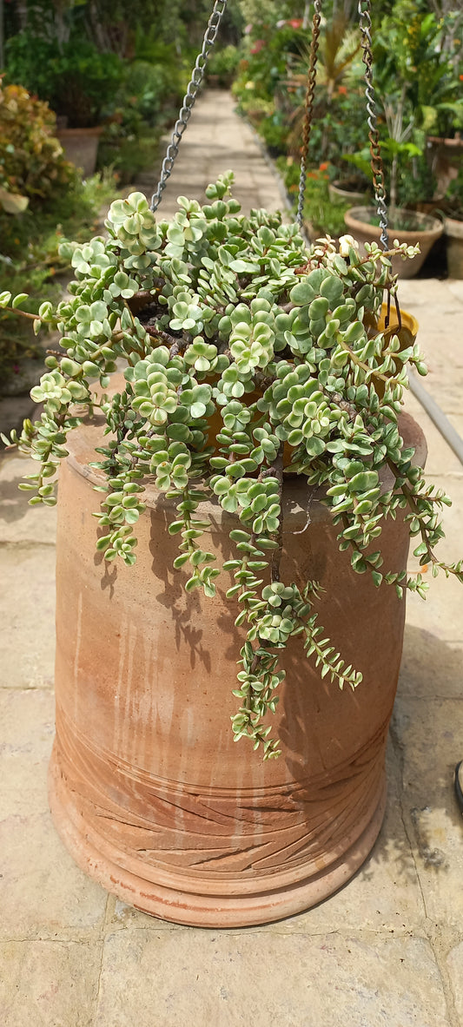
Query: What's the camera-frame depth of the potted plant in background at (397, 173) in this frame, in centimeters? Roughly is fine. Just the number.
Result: 424
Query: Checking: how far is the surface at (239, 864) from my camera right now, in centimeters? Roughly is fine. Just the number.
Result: 191
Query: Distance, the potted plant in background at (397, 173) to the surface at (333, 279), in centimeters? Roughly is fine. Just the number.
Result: 279
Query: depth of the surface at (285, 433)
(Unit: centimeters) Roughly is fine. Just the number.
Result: 171
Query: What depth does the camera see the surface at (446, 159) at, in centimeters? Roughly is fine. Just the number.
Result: 425
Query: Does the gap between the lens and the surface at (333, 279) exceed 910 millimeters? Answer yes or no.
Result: yes
